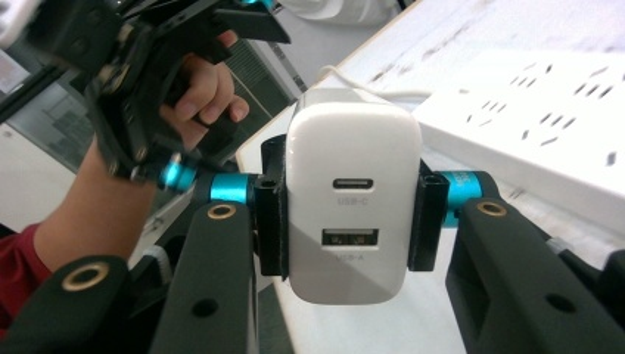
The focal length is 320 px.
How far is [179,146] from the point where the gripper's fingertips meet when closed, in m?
0.097

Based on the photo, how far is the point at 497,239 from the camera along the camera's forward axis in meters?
0.061

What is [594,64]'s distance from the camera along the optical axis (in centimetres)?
18.2

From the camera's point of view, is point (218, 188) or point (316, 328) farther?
point (316, 328)

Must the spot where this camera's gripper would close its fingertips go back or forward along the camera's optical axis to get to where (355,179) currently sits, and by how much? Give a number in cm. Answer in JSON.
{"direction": "back", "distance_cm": 3.8}

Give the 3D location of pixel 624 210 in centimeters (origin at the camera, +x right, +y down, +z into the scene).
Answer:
(12.8, 1.4, 13.1)

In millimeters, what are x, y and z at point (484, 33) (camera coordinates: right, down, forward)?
(186, -155, 344)

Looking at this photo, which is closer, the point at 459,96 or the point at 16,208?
the point at 459,96

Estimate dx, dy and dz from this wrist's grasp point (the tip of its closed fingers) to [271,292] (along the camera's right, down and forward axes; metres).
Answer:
(-0.040, 0.084, 0.137)

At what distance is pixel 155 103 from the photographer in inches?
7.35

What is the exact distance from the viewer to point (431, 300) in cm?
17.3

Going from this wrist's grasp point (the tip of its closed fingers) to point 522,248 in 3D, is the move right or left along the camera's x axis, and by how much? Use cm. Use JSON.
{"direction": "right", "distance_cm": 3.0}

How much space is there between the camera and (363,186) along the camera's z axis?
7.6 centimetres

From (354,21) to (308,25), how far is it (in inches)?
10.49

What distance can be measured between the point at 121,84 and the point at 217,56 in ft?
0.196

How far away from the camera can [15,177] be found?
4.706 feet

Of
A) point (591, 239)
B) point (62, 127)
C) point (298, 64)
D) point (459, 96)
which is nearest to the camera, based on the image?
point (591, 239)

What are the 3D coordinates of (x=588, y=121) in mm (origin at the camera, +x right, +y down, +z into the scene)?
(138, -27, 158)

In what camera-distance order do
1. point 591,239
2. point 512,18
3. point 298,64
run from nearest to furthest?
point 591,239 < point 512,18 < point 298,64

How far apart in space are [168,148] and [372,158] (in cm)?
12.8

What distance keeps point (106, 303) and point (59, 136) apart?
178.6cm

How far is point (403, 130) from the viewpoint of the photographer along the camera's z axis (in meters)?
0.072

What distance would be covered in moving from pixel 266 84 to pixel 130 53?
5.160 feet

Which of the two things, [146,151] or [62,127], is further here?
[62,127]

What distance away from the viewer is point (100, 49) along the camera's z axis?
189 millimetres

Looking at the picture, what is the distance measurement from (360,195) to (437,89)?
11.19 inches

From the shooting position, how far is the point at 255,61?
5.355 ft
